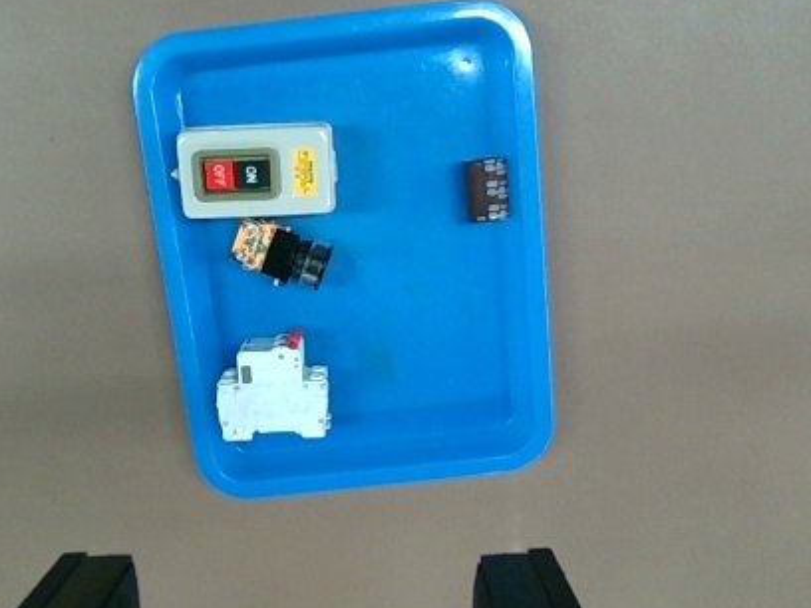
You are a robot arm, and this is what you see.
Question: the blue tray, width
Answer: 0.261 m

